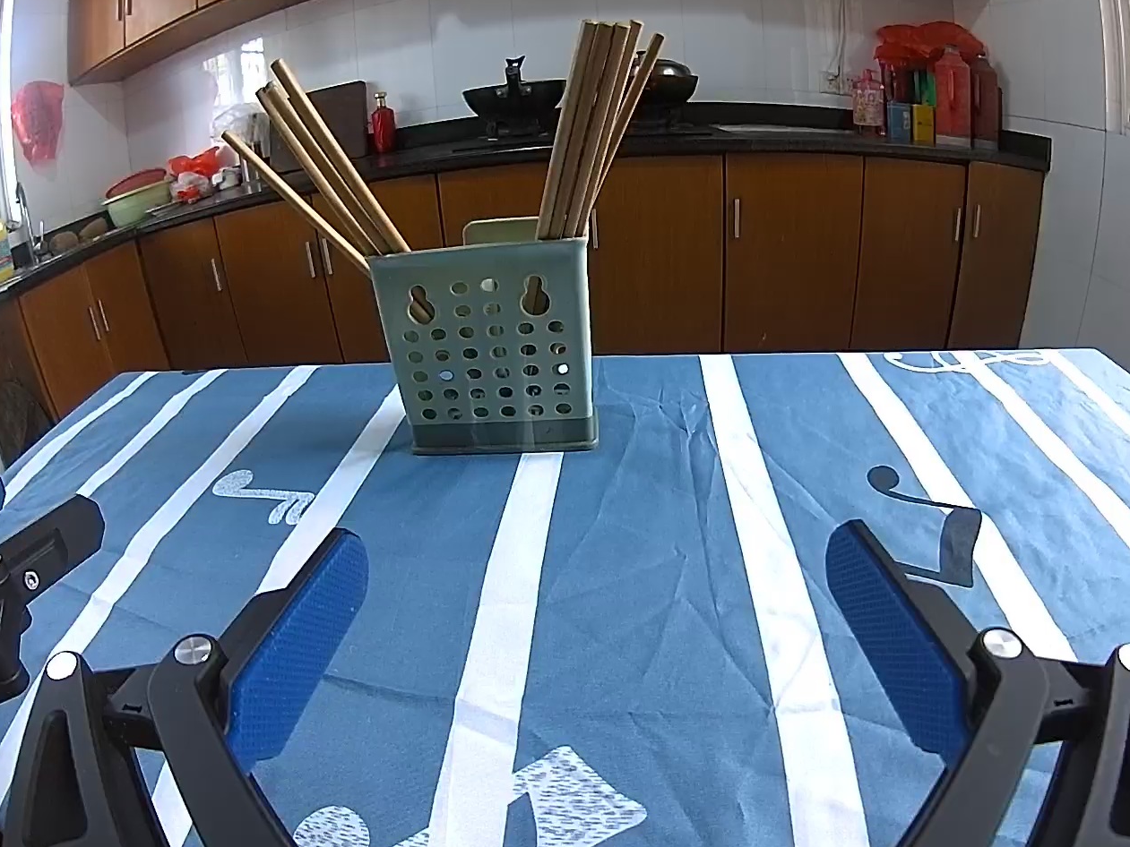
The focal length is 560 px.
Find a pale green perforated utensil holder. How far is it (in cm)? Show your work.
Position in the image: (492, 373)
Endpoints: (476, 221), (489, 451)
Apparent size = √((489 − 476)² + (451 − 221)²) = 230 px
Actual size ≈ 15.6 cm
Distance from the camera = focal length × actual size ÷ apparent size = 560 × 15.6 ÷ 230 = 38.0 cm
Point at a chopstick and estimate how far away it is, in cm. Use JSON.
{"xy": [308, 115], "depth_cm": 23.6}
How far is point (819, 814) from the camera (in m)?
0.142
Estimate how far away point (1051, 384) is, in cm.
40.7
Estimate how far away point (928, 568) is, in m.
0.245
